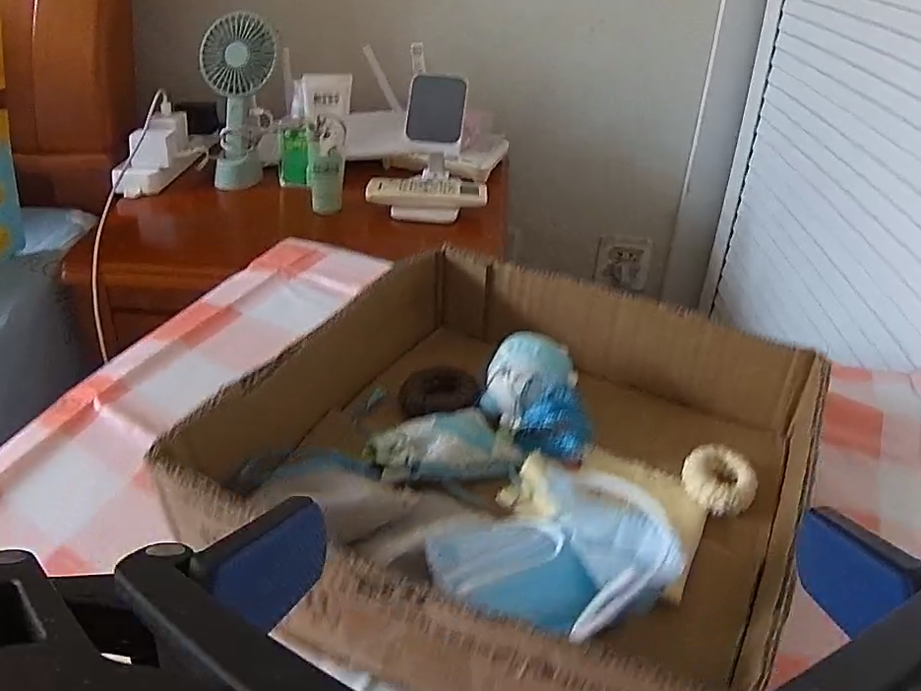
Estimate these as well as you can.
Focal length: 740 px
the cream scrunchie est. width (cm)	4.1
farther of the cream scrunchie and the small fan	small fan
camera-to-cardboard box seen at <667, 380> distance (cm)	44.6
